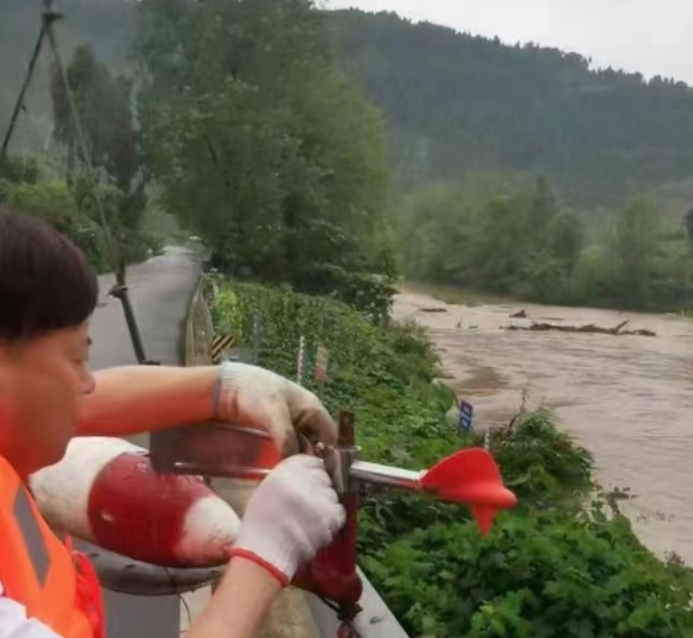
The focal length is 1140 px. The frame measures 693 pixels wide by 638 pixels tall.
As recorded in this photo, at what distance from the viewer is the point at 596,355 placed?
34651 mm

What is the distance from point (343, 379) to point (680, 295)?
56909 mm

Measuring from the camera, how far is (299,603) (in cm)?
512

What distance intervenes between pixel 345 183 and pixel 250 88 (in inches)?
201

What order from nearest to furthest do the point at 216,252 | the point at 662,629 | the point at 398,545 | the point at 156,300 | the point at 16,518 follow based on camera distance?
the point at 16,518
the point at 662,629
the point at 398,545
the point at 156,300
the point at 216,252

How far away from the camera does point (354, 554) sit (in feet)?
5.52

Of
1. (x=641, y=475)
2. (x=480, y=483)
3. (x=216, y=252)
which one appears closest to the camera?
(x=480, y=483)

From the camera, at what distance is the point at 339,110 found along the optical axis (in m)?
40.9

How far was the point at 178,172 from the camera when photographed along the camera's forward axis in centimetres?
3774

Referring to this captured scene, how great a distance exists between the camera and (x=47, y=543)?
1.33 metres

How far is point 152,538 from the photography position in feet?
5.63

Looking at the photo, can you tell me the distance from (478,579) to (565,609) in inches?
17.5

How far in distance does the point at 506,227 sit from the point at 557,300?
8.15 meters

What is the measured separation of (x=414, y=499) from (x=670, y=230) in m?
76.4

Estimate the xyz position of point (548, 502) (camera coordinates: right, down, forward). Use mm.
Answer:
(1635, 1491, 9168)

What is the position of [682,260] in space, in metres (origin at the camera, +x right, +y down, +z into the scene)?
(20.90, -3.55, 71.45)

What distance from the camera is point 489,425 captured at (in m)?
17.0

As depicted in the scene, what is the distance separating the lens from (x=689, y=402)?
23.9 meters

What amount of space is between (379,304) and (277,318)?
15550mm

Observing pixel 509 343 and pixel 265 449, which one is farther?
pixel 509 343

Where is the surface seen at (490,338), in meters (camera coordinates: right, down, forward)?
(4.95, 0.69, 39.21)

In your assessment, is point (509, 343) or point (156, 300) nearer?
point (156, 300)

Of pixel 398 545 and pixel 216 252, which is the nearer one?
pixel 398 545
